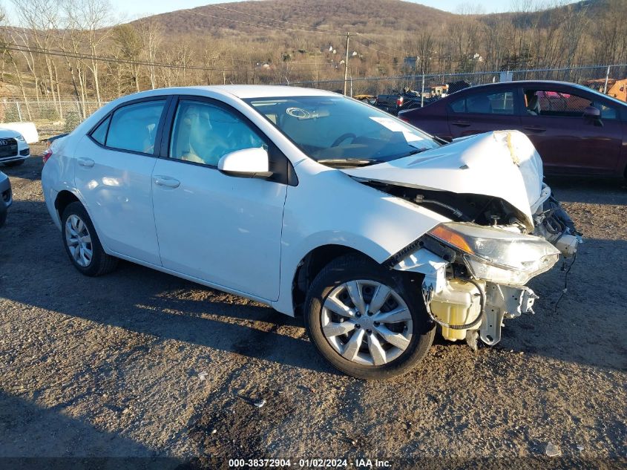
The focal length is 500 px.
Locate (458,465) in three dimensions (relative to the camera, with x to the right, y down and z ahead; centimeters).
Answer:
(70, 111, 241)

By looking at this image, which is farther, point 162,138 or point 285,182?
point 162,138

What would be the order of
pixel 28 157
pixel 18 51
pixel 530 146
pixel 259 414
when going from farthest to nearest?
pixel 18 51 > pixel 28 157 > pixel 530 146 > pixel 259 414

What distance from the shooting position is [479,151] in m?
3.13

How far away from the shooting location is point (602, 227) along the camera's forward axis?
19.4 ft

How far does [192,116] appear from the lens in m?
3.88

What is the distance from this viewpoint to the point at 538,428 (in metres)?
2.64

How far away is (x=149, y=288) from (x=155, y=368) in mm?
1459

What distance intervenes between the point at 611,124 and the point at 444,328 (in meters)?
5.98

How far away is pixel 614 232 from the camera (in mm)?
5727

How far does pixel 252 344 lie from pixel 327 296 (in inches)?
33.8

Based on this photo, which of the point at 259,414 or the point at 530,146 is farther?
the point at 530,146

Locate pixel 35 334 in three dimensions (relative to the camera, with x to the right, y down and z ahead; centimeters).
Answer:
(-215, 77, 386)

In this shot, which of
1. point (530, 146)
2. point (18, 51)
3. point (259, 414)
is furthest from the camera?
point (18, 51)

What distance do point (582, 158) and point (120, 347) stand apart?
689 centimetres

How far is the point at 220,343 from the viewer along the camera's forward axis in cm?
363

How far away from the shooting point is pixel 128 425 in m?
2.78

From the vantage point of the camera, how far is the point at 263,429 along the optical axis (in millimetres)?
2715

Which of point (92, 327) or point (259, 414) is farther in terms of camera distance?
point (92, 327)

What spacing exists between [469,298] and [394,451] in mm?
904

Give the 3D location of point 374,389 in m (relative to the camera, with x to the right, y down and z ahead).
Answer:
(0.37, 0.94, 3.03)

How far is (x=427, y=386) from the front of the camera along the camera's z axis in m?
3.05

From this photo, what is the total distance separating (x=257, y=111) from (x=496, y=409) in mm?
2452
